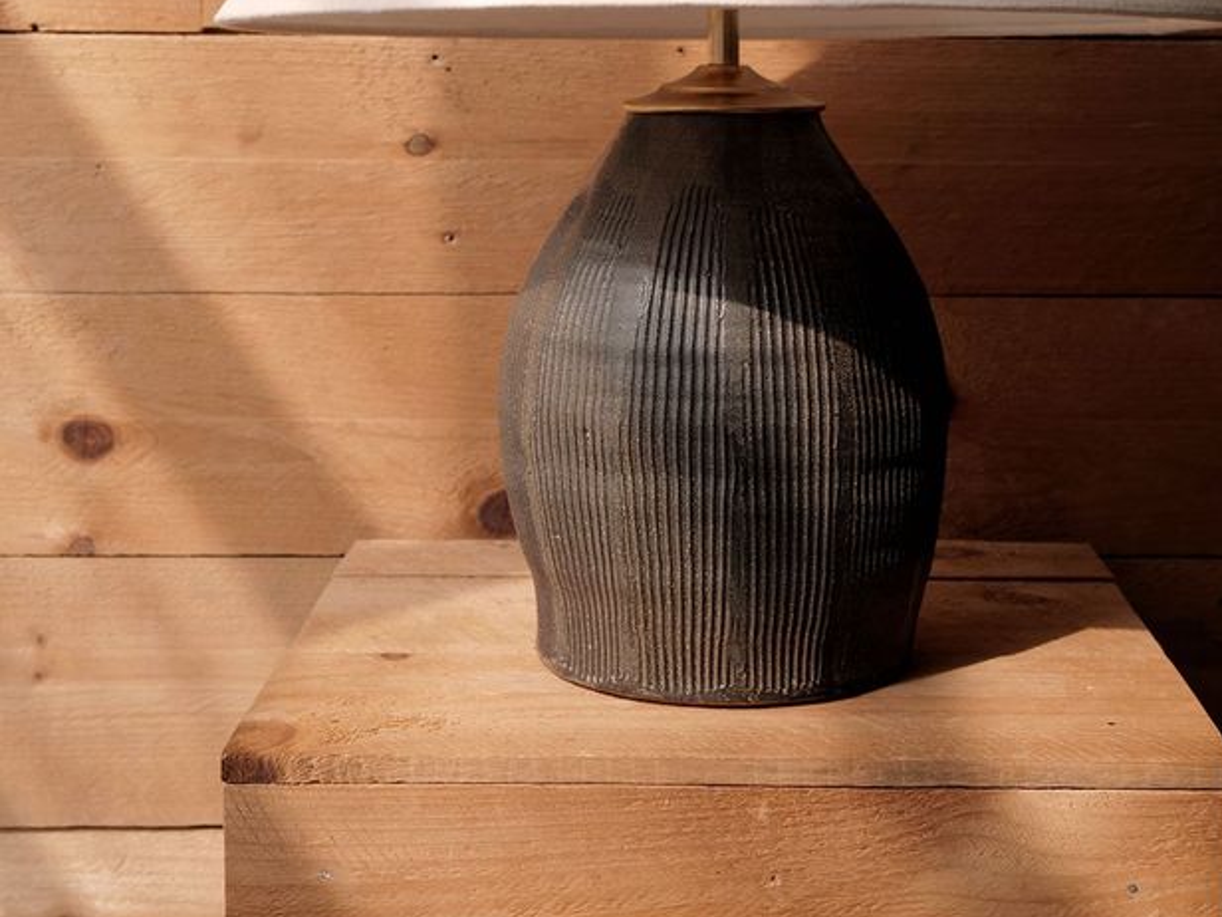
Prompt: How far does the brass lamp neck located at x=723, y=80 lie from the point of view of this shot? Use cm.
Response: approximately 163.1 centimetres

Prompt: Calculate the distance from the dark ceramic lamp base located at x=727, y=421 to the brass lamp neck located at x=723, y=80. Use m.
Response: approximately 0.196 metres

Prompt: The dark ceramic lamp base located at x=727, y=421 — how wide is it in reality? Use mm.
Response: approximately 217 millimetres

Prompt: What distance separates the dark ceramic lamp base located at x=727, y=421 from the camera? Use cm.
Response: approximately 153.0 centimetres

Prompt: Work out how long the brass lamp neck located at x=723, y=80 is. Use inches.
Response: approximately 3.9 inches

